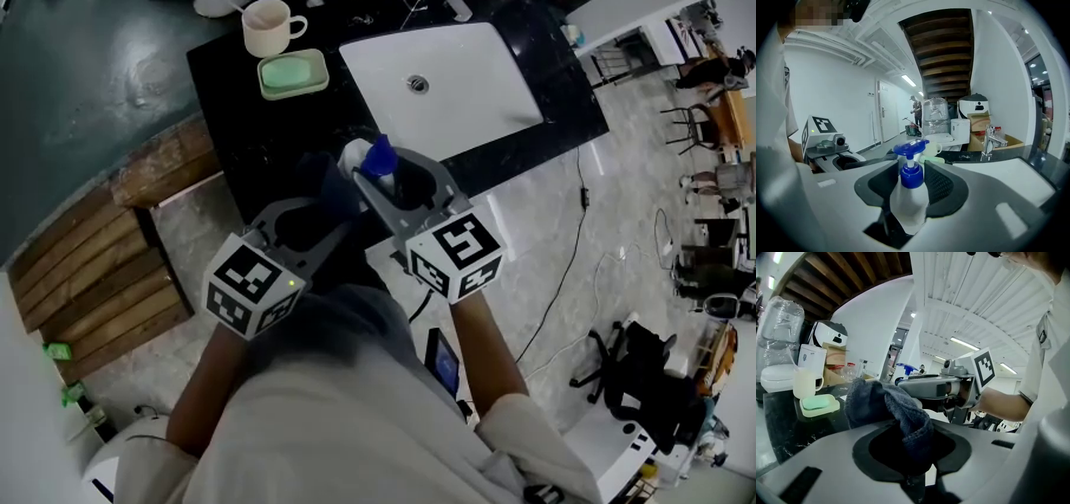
Prompt: Report the depth value at the spot at pixel (916, 314).
Response: 1884 mm

Prompt: Estimate the distance from the camera to the spot at pixel (840, 427).
Response: 159 mm

Prompt: Compared to the dark blue-grey terry cloth at (893, 409), how much farther from the lens is the spot at pixel (936, 382)?
Response: 35 mm

Prompt: How far is the spot at pixel (860, 347) from where the picture was taken?
Response: 1167 mm

Prompt: Work out how far the spot at pixel (925, 325) is from the camera's viewpoint.
Response: 2909 mm

Prompt: Along the viewing direction, how far away is the spot at pixel (941, 319)?
Response: 2246 mm

Prompt: From where this photo was taken, how far away is the spot at pixel (946, 400)?
Response: 183 mm

Prompt: How far is the dark blue-grey terry cloth at (893, 409) from the spot at pixel (840, 427)?
Response: 212 mm

